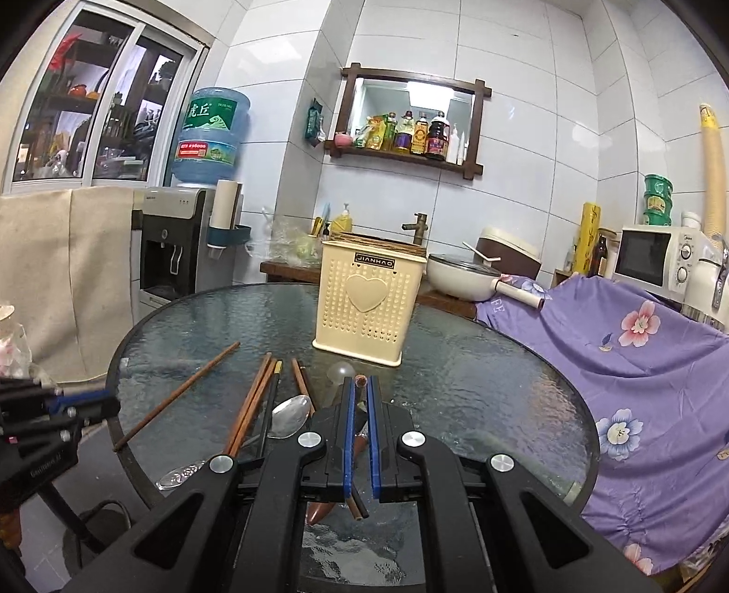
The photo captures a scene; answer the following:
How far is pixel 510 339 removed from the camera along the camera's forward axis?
24.79 inches

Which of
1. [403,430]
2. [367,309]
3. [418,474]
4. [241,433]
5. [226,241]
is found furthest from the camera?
[226,241]

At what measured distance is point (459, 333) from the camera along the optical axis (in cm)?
61.4

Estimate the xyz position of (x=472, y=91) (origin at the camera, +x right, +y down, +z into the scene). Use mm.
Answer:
(544, -1040, 1101)

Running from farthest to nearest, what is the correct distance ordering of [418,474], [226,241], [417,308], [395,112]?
[395,112] → [226,241] → [417,308] → [418,474]

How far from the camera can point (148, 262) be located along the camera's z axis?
883 mm

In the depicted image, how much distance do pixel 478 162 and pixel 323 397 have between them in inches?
52.60

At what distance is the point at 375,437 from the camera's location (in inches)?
3.25

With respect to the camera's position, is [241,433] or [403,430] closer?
[403,430]

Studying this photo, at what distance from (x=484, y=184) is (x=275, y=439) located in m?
1.383

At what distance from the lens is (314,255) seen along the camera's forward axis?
3.460 feet

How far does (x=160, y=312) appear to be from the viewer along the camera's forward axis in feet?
1.362

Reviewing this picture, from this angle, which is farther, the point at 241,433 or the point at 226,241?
the point at 226,241

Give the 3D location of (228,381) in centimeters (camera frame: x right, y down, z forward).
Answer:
(-15.5, 9.5, 29.0)

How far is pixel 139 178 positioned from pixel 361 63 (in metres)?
1.248

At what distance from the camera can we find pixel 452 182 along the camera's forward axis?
1.263 metres

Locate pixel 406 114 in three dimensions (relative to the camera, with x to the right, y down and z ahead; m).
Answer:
(0.198, -0.874, 1.164)

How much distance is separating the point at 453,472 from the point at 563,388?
0.488 m

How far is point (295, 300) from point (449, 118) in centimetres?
121.3

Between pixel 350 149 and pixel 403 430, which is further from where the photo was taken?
pixel 350 149

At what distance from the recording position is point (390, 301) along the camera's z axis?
38.3 cm

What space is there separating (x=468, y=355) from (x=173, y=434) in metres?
0.475

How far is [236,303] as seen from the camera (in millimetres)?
536
